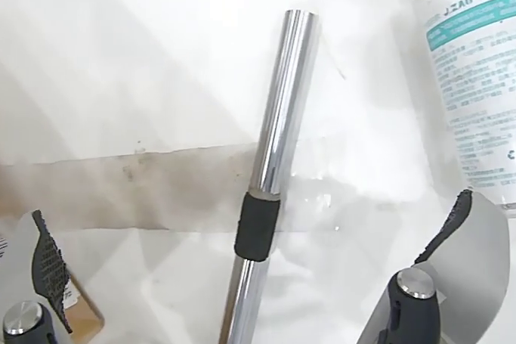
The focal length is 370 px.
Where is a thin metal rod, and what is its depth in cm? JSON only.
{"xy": [282, 109], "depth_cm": 18.8}
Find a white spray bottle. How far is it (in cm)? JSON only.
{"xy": [497, 93], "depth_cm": 12.1}
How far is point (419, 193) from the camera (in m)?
0.17
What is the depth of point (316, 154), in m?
0.19
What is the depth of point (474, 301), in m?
0.07
